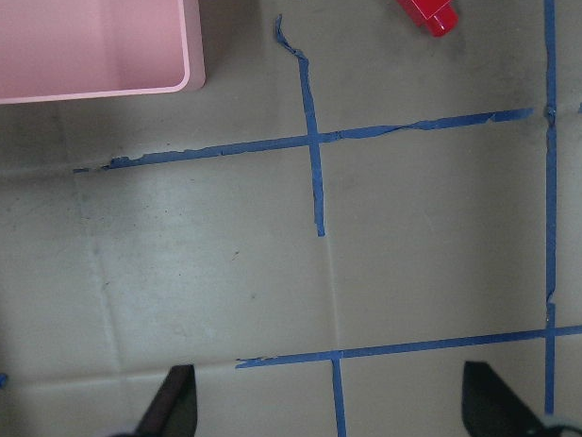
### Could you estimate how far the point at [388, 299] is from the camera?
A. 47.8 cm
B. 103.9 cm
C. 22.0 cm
A

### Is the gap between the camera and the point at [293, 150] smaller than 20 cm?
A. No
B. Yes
A

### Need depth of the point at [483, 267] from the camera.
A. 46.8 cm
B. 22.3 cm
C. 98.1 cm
A

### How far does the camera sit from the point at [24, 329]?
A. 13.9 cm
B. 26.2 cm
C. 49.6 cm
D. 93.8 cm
C

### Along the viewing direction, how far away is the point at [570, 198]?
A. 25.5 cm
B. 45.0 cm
B

